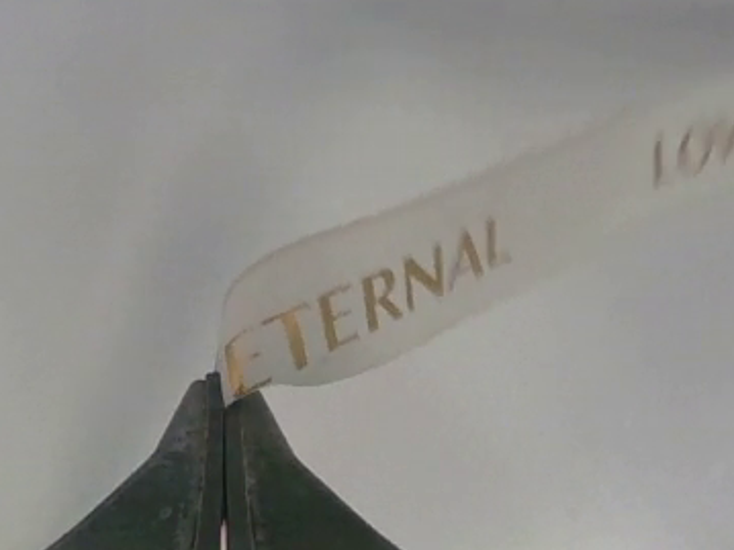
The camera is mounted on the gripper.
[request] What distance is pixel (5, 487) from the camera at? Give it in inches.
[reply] 11.0 inches
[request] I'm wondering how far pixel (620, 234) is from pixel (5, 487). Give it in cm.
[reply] 20.6 centimetres
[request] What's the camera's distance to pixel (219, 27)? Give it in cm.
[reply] 25.1 centimetres
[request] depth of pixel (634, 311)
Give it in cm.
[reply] 24.7 centimetres
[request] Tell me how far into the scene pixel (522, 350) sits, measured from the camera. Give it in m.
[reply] 0.253 metres
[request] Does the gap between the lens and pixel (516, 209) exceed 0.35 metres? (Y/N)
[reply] N
